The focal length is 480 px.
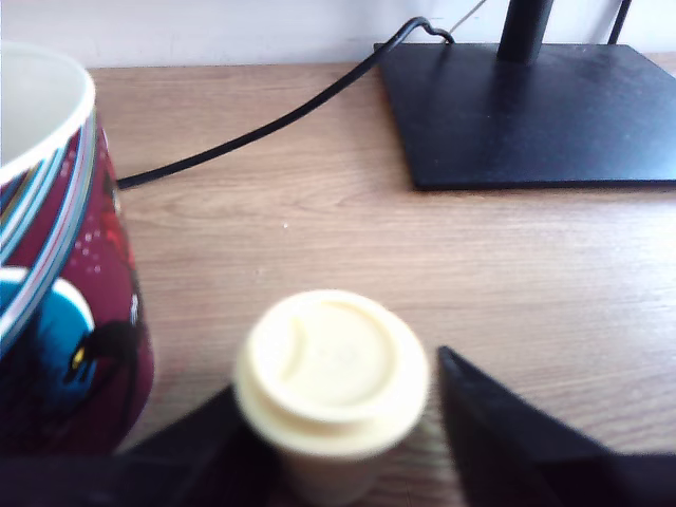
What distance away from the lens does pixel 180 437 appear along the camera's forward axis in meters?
0.086

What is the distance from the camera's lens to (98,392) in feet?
0.341

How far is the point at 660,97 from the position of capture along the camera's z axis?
27.7 cm

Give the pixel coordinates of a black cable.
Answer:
[267,128]

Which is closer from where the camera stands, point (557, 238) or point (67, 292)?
point (67, 292)

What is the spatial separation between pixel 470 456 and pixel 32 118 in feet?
0.405

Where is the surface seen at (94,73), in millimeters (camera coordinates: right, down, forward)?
(-158, -118, 314)

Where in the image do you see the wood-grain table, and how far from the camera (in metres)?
(317,210), 0.202 metres

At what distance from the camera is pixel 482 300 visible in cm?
16.4

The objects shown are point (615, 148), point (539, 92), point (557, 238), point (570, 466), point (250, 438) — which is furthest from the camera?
point (539, 92)

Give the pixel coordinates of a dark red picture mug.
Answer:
[63,265]

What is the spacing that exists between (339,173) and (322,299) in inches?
5.64

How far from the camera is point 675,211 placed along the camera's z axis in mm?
207

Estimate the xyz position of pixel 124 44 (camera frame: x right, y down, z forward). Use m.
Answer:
(-0.140, -0.138, 0.318)

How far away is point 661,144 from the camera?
0.238m

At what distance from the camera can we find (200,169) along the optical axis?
22.5 cm

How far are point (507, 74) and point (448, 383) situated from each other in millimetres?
243

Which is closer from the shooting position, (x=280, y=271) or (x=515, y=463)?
(x=515, y=463)

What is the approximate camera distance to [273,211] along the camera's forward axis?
201 mm

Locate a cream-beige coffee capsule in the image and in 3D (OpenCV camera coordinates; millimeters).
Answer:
[332, 380], at (-1, 20, 77)

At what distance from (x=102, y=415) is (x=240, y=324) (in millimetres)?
51
